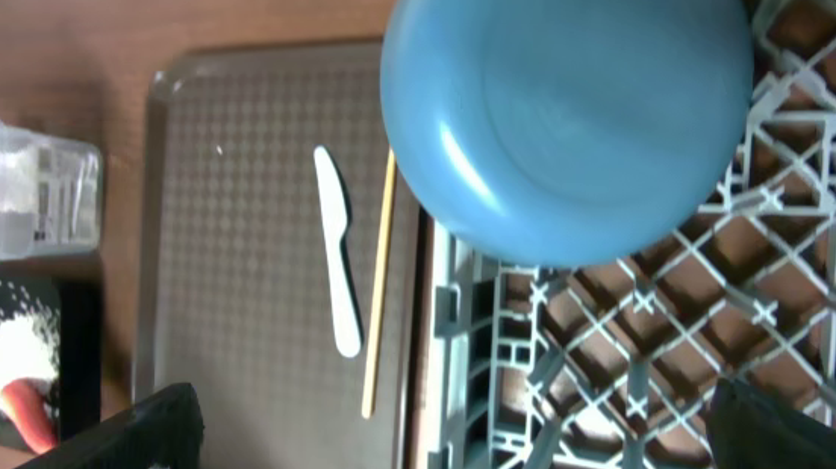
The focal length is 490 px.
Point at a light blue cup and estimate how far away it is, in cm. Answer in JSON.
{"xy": [570, 77], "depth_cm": 22.1}
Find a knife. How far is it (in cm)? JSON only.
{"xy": [347, 330], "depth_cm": 40.2}
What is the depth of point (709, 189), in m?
0.250
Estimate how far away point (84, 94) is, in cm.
52.1
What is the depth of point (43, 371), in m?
0.538
